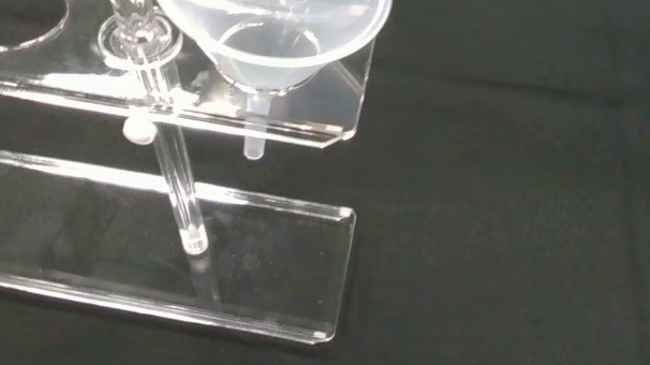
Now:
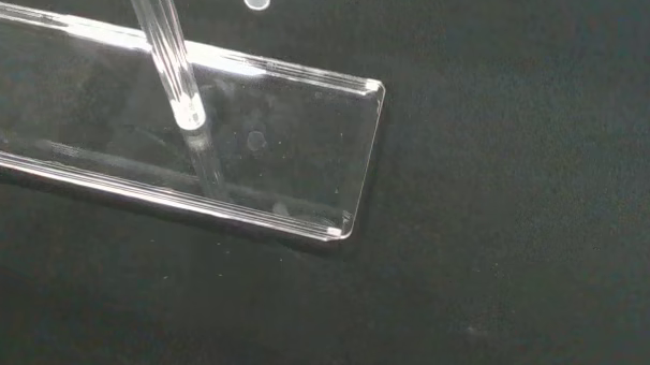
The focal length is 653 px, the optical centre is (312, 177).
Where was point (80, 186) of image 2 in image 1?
[102, 306]
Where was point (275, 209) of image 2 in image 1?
[267, 318]
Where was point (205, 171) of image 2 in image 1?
[205, 289]
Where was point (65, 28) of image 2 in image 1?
[90, 176]
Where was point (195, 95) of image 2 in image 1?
[201, 225]
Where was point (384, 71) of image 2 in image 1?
[354, 199]
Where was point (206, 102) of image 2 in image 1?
[208, 231]
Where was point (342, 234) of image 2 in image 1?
[326, 337]
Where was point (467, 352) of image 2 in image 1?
out of view
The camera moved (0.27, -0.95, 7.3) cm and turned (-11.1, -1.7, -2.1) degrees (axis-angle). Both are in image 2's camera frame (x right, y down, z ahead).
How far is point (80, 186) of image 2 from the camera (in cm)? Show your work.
Match in image 1: (102, 306)
Lens distortion: small
Corrected for the turn = (102, 306) rotated by (11.1, 1.7, 2.1) degrees = (125, 170)
Disparity in x = 125 - 80 = 45 px
Pixels from centre = 125 - 312 = -187 px
Depth = (focal length * move right - pixels from centre * move ahead) / disparity = (653 * 0.27 - (-187) * 7.3) / 45 = (176.31 - (-1365.1)) / 45 = 1541.41 / 45 = 34.3 cm
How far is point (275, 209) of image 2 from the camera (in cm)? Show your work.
Match in image 1: (267, 318)
Lens distortion: small
Corrected for the turn = (267, 318) rotated by (11.1, 1.7, 2.1) degrees = (285, 188)
Disparity in y = 188 - 209 = -21 px
Pixels from centre = 188 - 177 = 11 px
Depth = (focal length * move down - pixels from centre * move ahead) / disparity = (653 * (-0.95) - 11 * 7.3) / (-21) = (-620.35 - 80.3) / (-21) = -700.65 / (-21) = 33.4 cm
